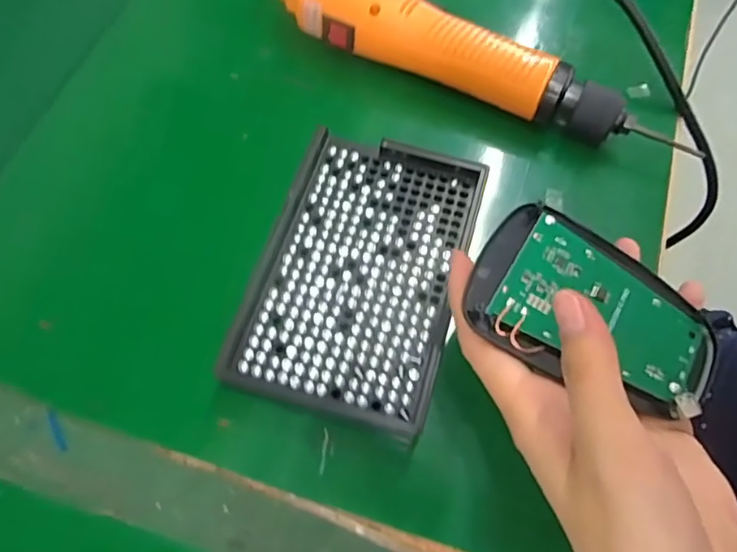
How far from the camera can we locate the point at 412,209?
282 mm

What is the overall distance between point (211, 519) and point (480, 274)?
0.15 metres

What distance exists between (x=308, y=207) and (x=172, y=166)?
0.19 meters

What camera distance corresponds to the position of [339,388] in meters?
0.24

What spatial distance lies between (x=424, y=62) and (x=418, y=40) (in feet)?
0.04

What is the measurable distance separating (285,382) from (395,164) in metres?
0.12

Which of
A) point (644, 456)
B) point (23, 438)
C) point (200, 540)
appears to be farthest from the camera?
point (23, 438)

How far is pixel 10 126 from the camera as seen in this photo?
39.0cm

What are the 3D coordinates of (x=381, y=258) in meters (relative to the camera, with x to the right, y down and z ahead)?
(0.007, -0.009, 0.271)

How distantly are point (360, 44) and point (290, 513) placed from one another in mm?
244

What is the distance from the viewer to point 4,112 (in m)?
0.39

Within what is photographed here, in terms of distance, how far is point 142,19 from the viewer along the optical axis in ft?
1.29

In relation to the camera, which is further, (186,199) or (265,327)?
(186,199)

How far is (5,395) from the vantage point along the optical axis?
266 millimetres

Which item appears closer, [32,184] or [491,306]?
[491,306]

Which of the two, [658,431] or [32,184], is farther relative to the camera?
[32,184]

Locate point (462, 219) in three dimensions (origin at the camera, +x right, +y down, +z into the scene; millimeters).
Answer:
(47, -28, 280)

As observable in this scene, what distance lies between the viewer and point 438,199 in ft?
0.93

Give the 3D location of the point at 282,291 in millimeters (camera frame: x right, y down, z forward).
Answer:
(-39, 7, 265)

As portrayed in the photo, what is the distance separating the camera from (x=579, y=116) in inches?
11.87

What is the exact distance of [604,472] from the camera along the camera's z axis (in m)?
0.16

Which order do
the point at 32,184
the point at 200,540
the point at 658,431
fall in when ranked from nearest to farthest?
the point at 658,431, the point at 200,540, the point at 32,184

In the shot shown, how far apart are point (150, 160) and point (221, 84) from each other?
75 mm
